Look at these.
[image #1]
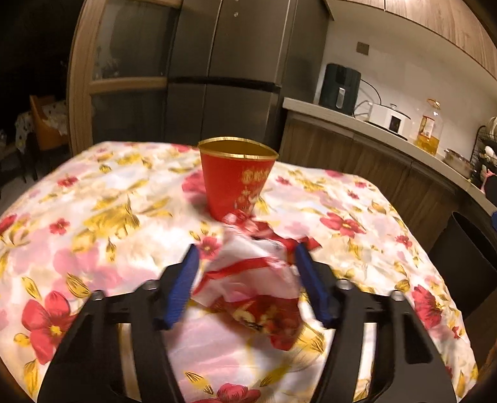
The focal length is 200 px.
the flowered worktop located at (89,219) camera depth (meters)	0.166
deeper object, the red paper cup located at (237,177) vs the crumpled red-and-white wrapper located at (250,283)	red paper cup
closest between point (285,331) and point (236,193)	point (285,331)
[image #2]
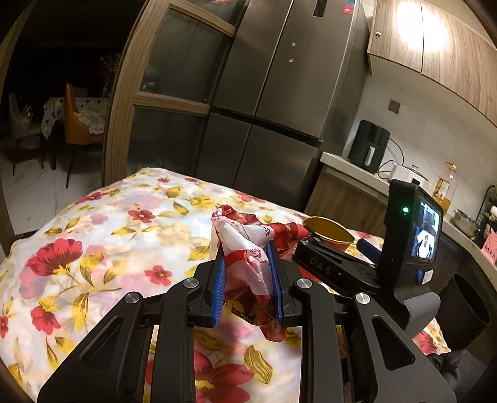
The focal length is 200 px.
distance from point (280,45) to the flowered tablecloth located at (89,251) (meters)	1.098
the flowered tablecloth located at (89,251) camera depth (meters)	0.166
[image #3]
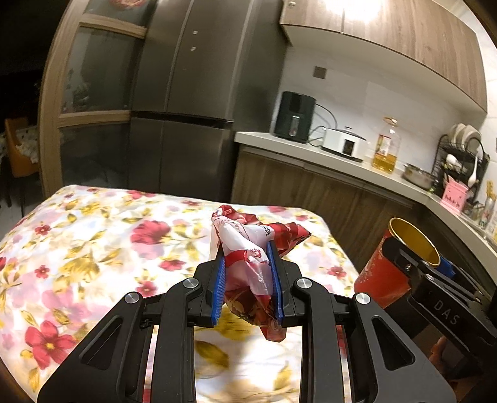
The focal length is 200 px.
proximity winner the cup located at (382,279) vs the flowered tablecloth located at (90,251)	cup
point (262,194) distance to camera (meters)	0.949
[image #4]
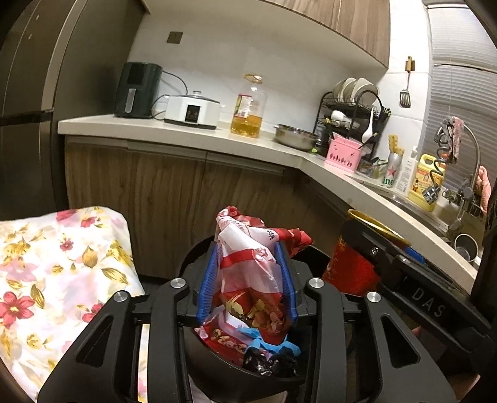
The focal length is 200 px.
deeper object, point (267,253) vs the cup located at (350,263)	cup located at (350,263)
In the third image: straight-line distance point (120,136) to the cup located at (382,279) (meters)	1.416
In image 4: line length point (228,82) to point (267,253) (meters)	1.177
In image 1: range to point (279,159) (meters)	0.935
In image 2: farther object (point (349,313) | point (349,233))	point (349,233)
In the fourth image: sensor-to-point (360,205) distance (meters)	0.388
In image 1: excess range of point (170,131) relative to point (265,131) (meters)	0.304
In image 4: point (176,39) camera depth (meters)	0.817
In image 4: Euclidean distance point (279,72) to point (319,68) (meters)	0.306
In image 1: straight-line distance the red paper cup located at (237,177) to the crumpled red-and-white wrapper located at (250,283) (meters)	0.111
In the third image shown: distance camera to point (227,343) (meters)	0.174
